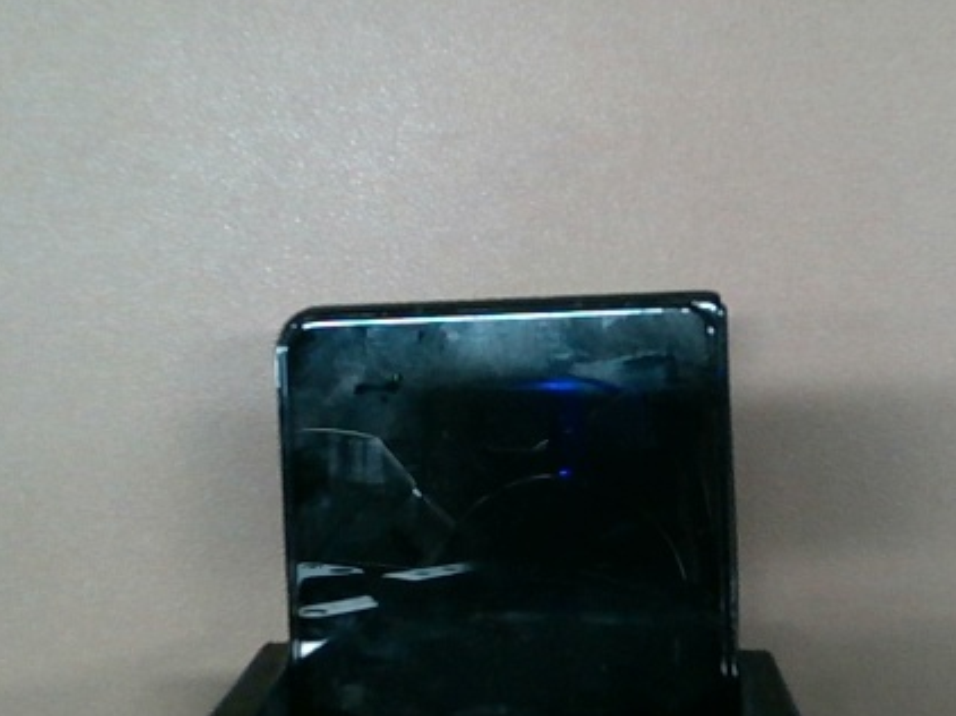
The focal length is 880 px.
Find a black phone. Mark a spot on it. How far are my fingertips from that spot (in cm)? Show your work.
Where the fingertips would meet: pixel (518, 681), depth ~ 16.4 cm
Black phone: pixel (513, 572), depth ~ 13.3 cm
Ahead = object depth - fingertip depth = 13.3 - 16.4 = -3.1 cm
Right of the fingertips ~ 0.1 cm
Down from the fingertips ~ -2.9 cm
Straight-line distance = sqrt(ahead**2 + right**2 + down**2) = sqrt((-3.1)**2 + 0.1**2 + (-2.9)**2) = 4.2 cm
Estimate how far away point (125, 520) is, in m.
0.164
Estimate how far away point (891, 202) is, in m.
0.168
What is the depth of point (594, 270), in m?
0.166
